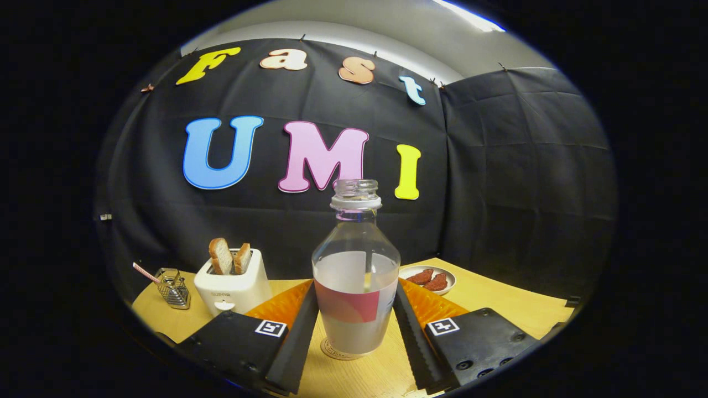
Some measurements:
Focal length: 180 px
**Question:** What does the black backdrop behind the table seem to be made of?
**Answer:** It seems to be made of fabric.

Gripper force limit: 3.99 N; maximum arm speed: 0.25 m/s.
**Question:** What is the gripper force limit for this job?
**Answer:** The gripper force limit is 3.99 N.

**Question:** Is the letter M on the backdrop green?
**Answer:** No, it's pink.

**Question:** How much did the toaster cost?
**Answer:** Can't tell from the photo.

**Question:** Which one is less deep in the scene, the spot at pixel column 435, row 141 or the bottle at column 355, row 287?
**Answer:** The bottle at column 355, row 287.

